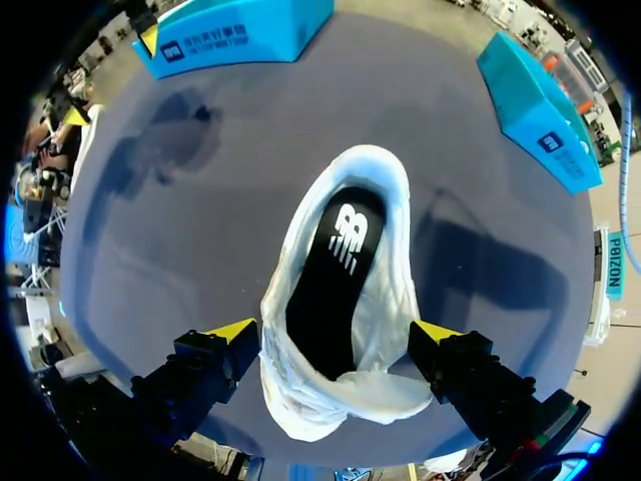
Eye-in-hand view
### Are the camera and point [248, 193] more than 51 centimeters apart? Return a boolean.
False

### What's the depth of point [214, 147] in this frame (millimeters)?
About 229 millimeters from the camera.

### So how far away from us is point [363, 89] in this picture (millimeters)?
The camera is 252 millimeters from point [363, 89].

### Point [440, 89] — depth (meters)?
That's 0.266 meters.

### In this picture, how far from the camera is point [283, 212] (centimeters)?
The camera is 22.8 centimeters from point [283, 212].

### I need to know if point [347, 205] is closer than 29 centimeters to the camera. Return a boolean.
True

